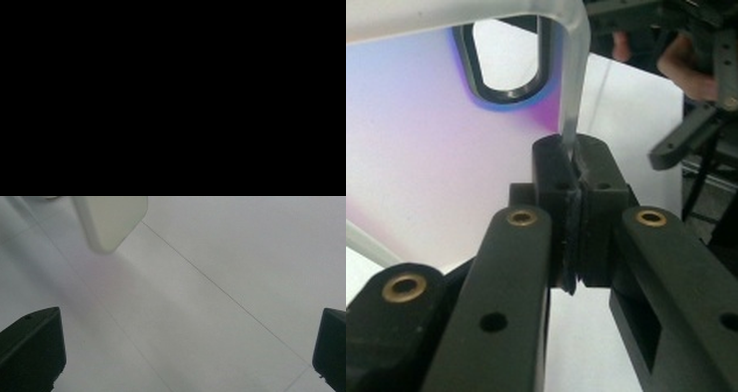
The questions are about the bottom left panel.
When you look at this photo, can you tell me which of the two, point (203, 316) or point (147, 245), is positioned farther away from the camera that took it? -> It would be point (147, 245).
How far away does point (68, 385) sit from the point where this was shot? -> Roughly 0.197 meters from the viewpoint.
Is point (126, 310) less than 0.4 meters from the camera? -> Yep.
